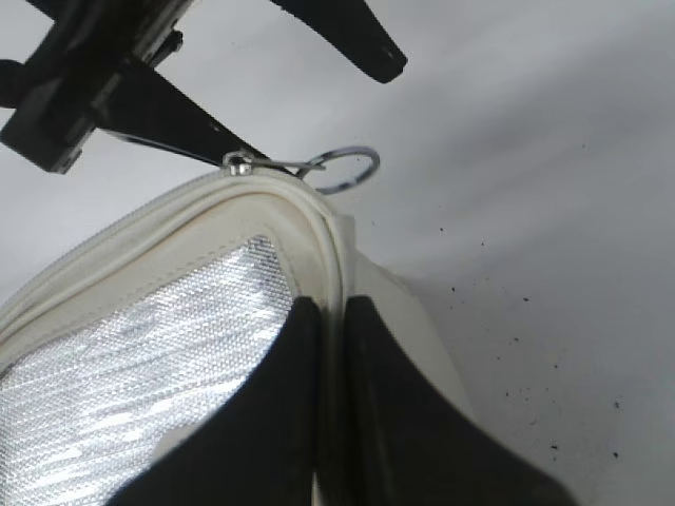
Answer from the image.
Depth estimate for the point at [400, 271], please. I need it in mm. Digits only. 237
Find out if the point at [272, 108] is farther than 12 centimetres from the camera yes
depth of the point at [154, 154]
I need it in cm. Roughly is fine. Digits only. 32
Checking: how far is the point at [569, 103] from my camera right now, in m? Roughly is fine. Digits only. 0.23
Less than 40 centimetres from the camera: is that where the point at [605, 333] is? yes
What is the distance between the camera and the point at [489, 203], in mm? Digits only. 231
